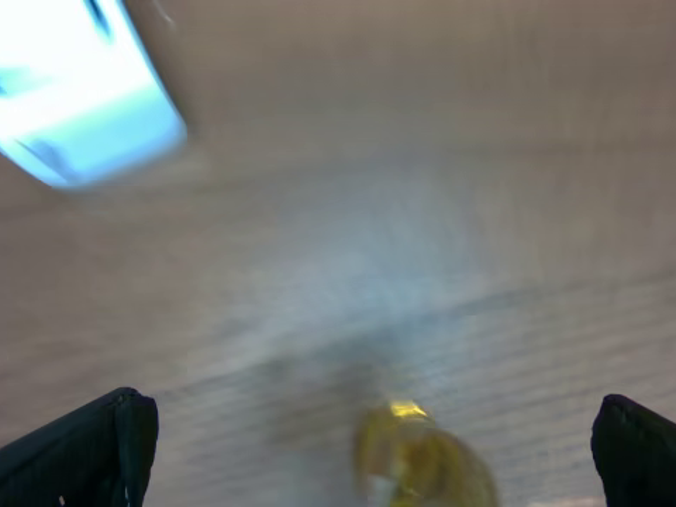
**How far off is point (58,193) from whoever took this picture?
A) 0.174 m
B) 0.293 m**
B

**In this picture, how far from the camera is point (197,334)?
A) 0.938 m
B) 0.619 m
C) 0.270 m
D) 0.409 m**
C

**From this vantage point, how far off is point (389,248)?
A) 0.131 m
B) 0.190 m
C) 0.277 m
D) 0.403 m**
C

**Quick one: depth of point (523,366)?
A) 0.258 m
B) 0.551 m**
A

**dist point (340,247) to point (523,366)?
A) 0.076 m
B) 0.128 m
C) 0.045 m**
B

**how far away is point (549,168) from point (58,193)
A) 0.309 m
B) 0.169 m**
A

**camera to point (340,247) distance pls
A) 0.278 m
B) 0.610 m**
A

